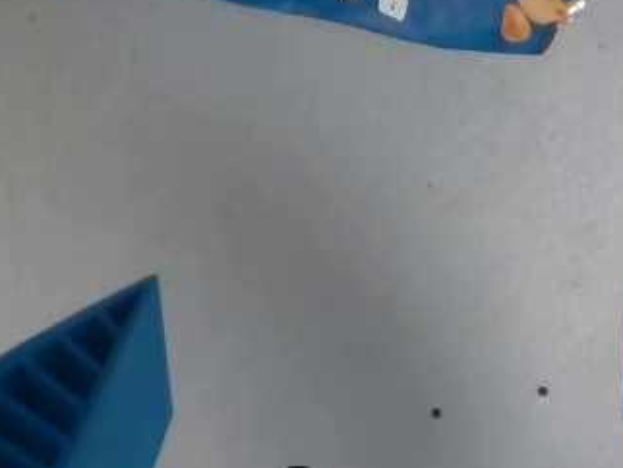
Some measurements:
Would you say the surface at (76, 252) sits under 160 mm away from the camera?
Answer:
No
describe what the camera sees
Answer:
A mostly bare grey surface with the edge of a blue printed package at the top, a blue ribbed gripper finger at the lower left, and a couple of small dark holes or dots at the lower right.
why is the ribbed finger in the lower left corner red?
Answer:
It's not red, it's blue.
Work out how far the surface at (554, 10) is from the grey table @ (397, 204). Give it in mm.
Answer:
81 mm
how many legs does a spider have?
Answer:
A spider has eight legs.
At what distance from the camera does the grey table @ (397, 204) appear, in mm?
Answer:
356 mm
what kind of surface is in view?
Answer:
A plain, smooth grey surface
